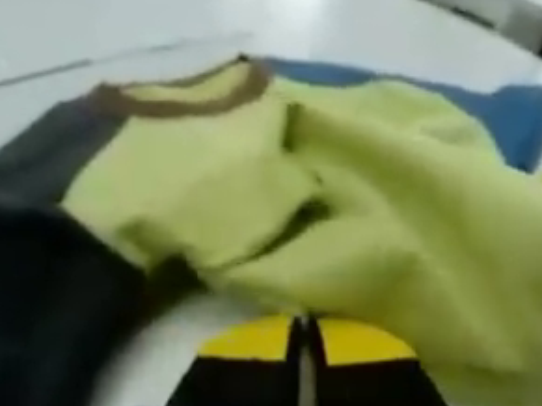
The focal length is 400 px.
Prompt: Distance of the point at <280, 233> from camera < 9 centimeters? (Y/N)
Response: N

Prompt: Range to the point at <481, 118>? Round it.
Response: Around 28 centimeters

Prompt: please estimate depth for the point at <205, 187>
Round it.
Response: Around 15 centimeters

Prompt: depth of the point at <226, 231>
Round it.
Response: Around 14 centimeters

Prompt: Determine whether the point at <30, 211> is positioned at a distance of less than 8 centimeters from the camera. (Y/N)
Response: N

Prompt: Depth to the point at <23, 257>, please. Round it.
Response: Around 14 centimeters

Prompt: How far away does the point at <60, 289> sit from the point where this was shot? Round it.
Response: Around 13 centimeters

